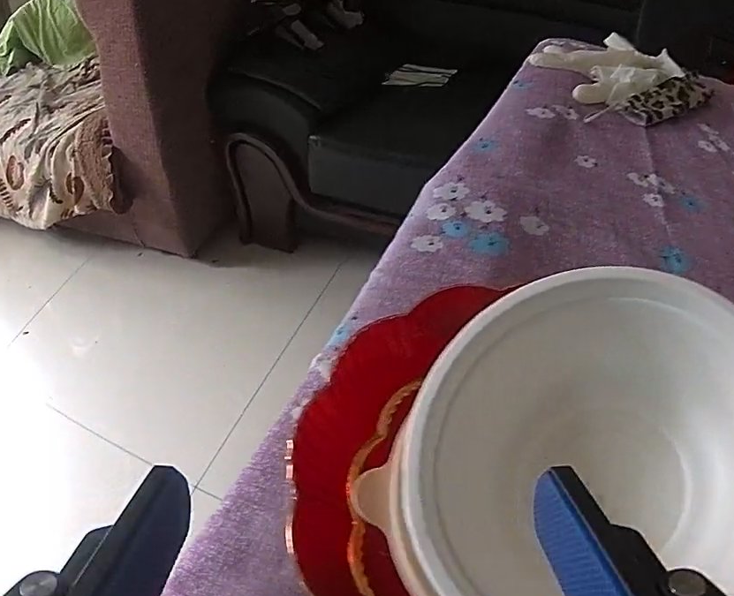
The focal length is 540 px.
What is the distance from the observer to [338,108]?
124.5cm

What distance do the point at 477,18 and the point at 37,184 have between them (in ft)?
4.53

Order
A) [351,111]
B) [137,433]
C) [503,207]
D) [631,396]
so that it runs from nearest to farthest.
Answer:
[631,396]
[503,207]
[137,433]
[351,111]

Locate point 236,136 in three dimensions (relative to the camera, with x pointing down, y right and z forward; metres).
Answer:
(-0.414, -0.331, 1.314)

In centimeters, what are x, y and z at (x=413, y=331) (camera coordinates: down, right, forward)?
(1.5, 2.1, 24.5)

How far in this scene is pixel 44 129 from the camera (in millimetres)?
1389

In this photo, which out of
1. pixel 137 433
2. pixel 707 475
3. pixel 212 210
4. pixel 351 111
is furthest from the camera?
pixel 212 210

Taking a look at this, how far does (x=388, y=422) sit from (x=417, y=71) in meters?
1.39

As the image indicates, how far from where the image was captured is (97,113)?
129.0 cm

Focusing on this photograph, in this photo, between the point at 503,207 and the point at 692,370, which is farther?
the point at 503,207

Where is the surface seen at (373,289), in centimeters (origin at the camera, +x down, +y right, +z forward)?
(-0.5, 0.4, 33.5)

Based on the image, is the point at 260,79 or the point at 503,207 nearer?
the point at 503,207

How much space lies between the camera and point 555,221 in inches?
14.38

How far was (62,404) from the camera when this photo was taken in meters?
1.19

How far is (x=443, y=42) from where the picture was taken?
1.42 metres

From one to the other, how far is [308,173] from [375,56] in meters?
0.39

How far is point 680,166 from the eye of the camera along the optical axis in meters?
0.44

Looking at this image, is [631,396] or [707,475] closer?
[707,475]

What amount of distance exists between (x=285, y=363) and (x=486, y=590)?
112.2 centimetres

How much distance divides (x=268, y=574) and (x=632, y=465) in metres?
0.16

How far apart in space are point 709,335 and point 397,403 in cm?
13.4

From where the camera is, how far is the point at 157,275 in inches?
58.50

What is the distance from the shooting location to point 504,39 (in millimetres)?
1349
